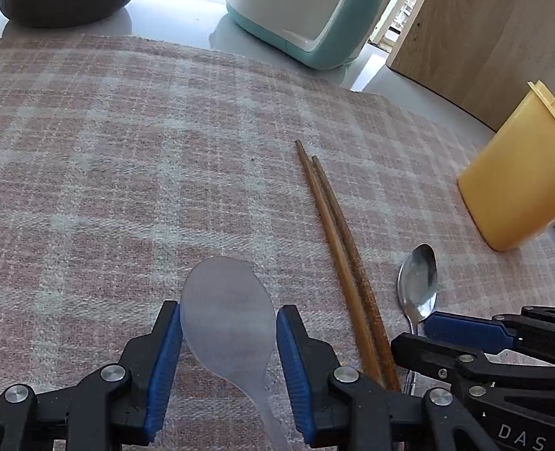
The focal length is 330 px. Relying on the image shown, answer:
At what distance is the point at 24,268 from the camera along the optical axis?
0.350 ft

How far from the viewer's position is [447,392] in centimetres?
7.0

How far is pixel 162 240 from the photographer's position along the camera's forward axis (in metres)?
0.142

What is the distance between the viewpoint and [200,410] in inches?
4.37

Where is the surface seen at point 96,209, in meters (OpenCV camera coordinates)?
(-0.084, -0.008, 0.136)

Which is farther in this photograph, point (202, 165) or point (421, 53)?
point (421, 53)

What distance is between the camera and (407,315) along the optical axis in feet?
0.587

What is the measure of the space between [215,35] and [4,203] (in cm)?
24.7

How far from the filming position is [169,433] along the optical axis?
101 mm

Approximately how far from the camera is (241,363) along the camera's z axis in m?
0.116

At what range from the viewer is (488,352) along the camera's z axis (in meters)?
0.142

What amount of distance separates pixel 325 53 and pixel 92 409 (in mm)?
289

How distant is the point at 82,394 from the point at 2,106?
18.7 centimetres

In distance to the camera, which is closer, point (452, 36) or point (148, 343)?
point (148, 343)

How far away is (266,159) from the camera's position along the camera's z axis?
198 millimetres

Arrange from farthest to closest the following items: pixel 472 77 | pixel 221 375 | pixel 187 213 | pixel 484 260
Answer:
1. pixel 472 77
2. pixel 484 260
3. pixel 187 213
4. pixel 221 375

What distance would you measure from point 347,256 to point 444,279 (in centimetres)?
9.2

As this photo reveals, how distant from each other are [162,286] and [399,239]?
0.156 metres

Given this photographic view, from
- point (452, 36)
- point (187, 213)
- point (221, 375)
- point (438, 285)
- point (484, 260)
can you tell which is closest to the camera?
point (221, 375)

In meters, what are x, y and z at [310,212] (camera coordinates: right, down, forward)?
(0.019, -0.008, 0.189)

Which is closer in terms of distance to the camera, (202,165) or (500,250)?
(202,165)

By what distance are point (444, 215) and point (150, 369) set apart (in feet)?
0.847

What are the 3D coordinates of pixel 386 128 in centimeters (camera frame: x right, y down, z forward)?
(10.6, -9.2, 28.9)
